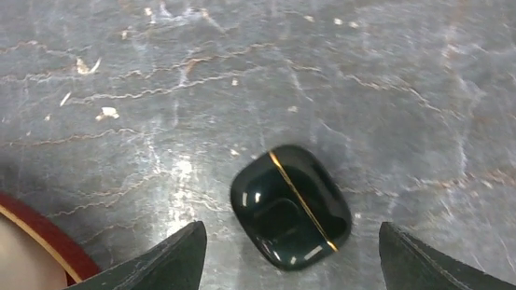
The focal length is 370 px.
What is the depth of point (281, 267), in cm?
15.9
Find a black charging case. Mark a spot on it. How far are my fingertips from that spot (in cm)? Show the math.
Where the fingertips would meet: at (292, 232), depth ~ 14.9 cm
Black charging case: at (291, 207), depth ~ 15.3 cm
Forward = object depth - fingertip depth = 15.3 - 14.9 = 0.4 cm
Right of the fingertips ~ 0.0 cm
Down from the fingertips ~ -1.0 cm
Total distance = sqrt(forward**2 + right**2 + down**2) = sqrt(0.4**2 + 0.0**2 + (-1.0)**2) = 1.1 cm
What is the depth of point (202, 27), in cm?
17.1
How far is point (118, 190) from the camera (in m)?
0.178
